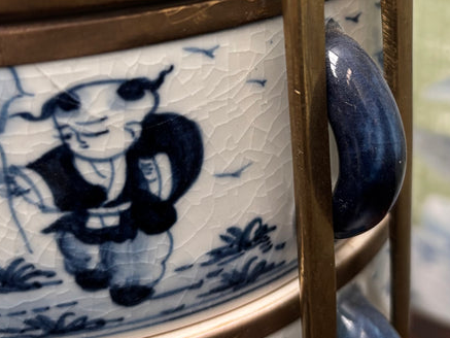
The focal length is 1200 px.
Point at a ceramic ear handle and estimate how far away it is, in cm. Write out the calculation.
Location: (360, 135)
Edges: (332, 20), (371, 226)
Apparent size = sqrt((371 - 332)**2 + (226 - 20)**2) = 210 px
Actual size ~ 4.7 cm
Distance = focal length * actual size / apparent size = 1200 * 4.7 / 210 = 26.9 cm
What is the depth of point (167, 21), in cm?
25.7
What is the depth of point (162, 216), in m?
0.269
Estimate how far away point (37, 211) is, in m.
0.261
